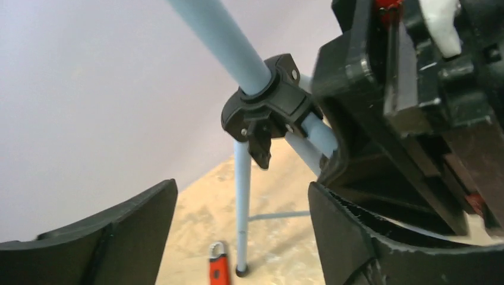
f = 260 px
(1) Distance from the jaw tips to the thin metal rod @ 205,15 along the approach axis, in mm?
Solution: Something like 38 millimeters.
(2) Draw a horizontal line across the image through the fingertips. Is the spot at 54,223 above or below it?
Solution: The spot at 54,223 appears below the fingertips in the image.
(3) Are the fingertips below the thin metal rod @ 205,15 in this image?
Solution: Yes.
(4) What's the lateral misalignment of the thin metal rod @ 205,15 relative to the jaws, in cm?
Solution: Roughly 1.5 centimeters to the left for the thin metal rod @ 205,15.
